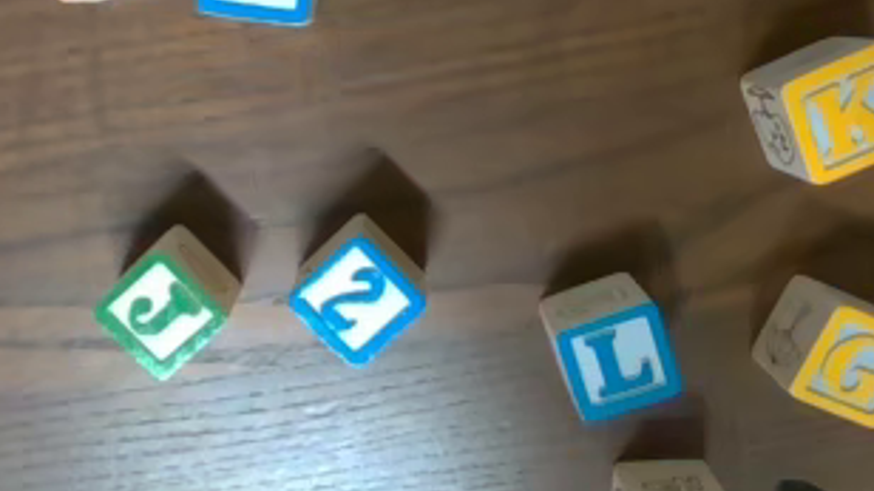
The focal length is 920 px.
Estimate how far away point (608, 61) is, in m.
0.274
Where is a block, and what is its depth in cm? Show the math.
Location: (830, 106)
Endpoints: (809, 48), (855, 171)
Size in the image = √((855 − 809)² + (171 − 48)²) = 131 px
Physical size ≈ 3.6 cm
Distance from the camera = focal length × physical size ÷ size in the image = 920 × 3.6 ÷ 131 = 25.3 cm
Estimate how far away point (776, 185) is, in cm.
28.0
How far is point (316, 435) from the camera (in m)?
0.309
